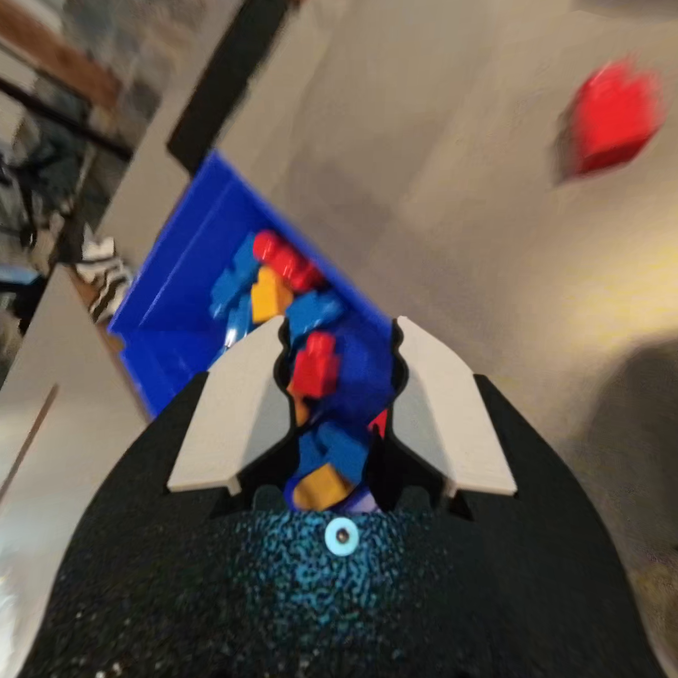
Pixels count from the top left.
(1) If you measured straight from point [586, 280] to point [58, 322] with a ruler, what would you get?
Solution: 726 mm
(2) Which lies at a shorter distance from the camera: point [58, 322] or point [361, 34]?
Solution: point [361, 34]
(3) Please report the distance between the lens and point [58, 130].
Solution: 2144 mm
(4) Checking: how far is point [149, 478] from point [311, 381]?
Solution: 206 mm
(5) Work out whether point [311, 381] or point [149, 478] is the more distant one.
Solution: point [311, 381]
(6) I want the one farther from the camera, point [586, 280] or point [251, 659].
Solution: point [586, 280]
